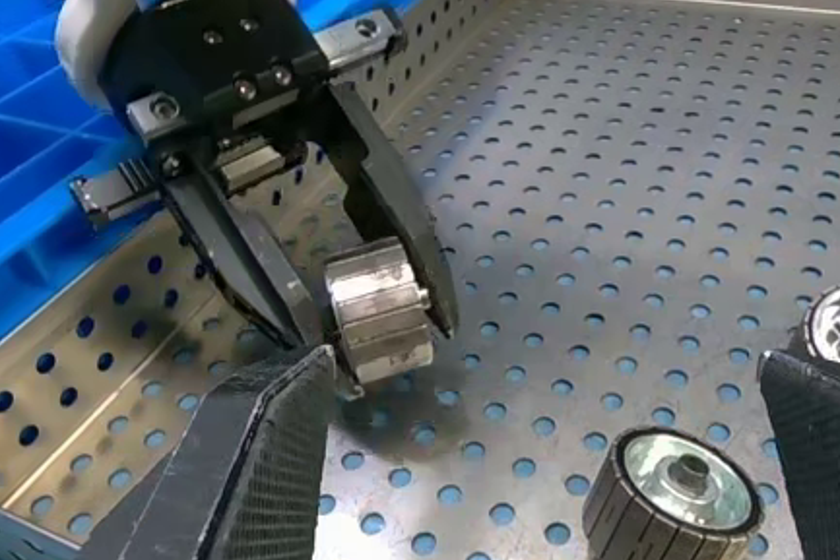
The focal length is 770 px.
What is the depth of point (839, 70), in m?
0.336
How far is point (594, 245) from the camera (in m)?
0.263
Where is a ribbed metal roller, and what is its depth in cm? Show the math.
Pixel: (674, 512)
Edges: (596, 481), (744, 554)
Apparent span = √((744 - 596)² + (554 - 481)²) = 165 px
Physical span ≈ 3.4 cm
Distance = focal length × physical span / apparent span = 770 × 3.4 / 165 = 15.9 cm
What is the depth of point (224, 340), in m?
0.245
